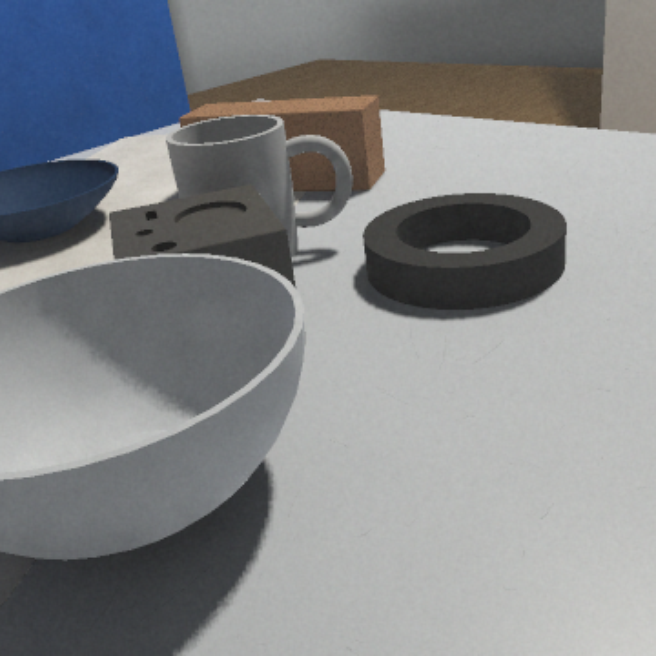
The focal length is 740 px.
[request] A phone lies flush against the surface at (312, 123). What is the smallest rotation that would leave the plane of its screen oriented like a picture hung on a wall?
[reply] 1°
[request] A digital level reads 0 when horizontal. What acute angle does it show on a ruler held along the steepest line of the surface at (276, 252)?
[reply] 90°
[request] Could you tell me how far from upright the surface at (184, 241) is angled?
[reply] 89°
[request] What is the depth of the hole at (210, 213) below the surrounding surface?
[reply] 0.3 cm
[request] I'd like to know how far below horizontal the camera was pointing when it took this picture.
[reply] 28°
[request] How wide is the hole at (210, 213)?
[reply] 3.7 cm
